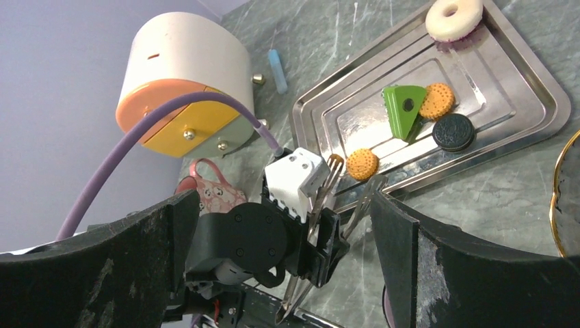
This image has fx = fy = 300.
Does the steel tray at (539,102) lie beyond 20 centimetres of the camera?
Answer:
yes
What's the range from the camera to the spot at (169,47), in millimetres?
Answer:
Estimated at 485 millimetres.
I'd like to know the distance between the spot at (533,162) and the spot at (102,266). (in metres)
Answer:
Approximately 0.387 metres.
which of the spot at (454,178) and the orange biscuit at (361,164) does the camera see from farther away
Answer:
The orange biscuit at (361,164) is further away.
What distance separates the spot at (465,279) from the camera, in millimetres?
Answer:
66 millimetres from the camera.
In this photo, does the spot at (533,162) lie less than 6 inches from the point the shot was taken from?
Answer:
no
